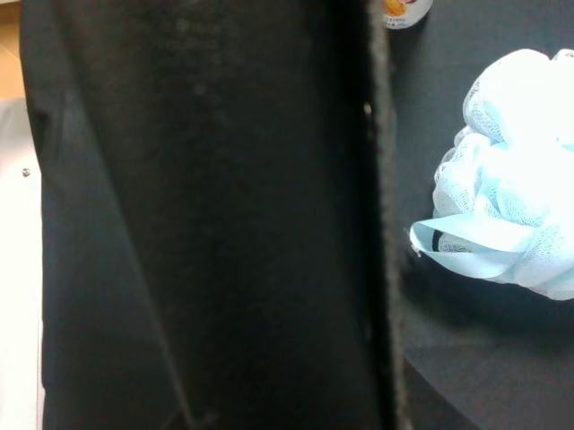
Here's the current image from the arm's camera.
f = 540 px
How much distance lies between the puff at [512, 198] and pixel [546, 232], point to point, in cm?
2.4 cm

Estimate the extra distance from the camera to pixel [400, 157] compared with the puff at [512, 198]. I need it in cm.
9.9 cm

At what distance from the camera does pixel [538, 100] appear, in cm?
30.4 cm

